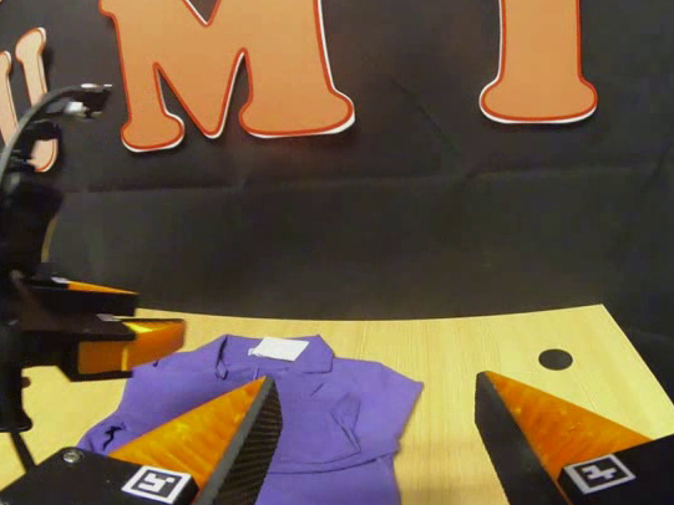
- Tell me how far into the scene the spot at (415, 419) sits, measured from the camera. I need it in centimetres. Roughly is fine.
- The spot at (415, 419) sits about 46 centimetres away.
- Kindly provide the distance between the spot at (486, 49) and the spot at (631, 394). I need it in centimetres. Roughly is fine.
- Straight line: 55 centimetres.
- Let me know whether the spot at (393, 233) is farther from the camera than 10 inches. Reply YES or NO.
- YES
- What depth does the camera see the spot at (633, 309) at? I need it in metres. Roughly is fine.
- The camera is 0.60 metres from the spot at (633, 309).
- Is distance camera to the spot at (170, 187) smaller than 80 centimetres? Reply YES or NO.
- YES
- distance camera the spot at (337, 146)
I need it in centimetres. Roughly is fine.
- Roughly 48 centimetres.
